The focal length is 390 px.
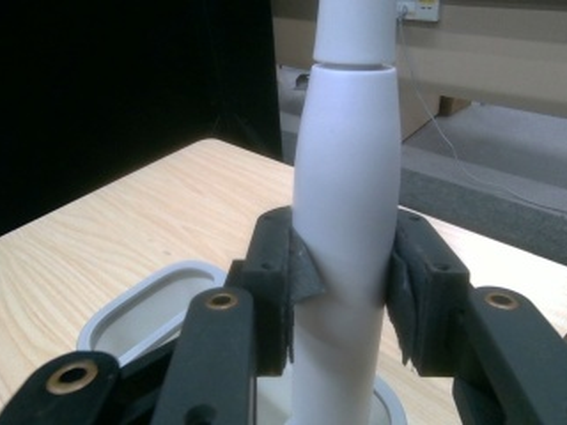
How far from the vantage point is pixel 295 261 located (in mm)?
89

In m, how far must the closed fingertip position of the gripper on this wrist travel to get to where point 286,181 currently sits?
0.376

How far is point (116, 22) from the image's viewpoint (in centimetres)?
95.2

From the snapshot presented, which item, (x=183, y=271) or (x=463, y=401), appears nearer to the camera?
(x=463, y=401)

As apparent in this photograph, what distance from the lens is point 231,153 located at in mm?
559

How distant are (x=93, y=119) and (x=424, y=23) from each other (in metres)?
1.096

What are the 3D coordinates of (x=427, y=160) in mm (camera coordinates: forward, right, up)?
(1605, 613, 222)

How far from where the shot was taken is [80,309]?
13.80 inches

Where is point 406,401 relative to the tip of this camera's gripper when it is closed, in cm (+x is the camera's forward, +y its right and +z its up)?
(13.8, 6.7, -11.8)

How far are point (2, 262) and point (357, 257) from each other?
45.3cm

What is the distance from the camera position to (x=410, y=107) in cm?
165.1

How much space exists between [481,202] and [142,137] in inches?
45.15

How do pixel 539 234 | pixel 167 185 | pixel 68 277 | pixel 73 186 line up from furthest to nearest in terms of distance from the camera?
pixel 539 234 > pixel 73 186 > pixel 167 185 > pixel 68 277

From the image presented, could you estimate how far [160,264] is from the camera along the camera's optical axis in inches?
15.17

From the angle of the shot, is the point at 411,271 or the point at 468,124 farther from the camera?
the point at 468,124

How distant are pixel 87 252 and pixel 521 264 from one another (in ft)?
1.393

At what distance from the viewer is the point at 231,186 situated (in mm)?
487

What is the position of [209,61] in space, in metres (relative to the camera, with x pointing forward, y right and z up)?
(1.206, -0.227, 0.471)

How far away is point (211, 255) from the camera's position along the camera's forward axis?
0.390m

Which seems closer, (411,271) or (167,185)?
(411,271)

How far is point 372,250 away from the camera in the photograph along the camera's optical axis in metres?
0.087

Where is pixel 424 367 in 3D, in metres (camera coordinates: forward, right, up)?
(0.077, 0.029, -0.032)

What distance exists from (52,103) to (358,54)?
0.993 metres

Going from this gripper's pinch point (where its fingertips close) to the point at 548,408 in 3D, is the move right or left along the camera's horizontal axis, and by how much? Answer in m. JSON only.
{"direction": "right", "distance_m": 0.018}

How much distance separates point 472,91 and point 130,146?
1.133 metres

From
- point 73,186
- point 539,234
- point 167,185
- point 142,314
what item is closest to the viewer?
point 142,314

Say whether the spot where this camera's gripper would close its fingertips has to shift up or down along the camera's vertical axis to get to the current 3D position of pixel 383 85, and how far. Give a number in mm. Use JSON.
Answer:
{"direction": "up", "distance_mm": 33}
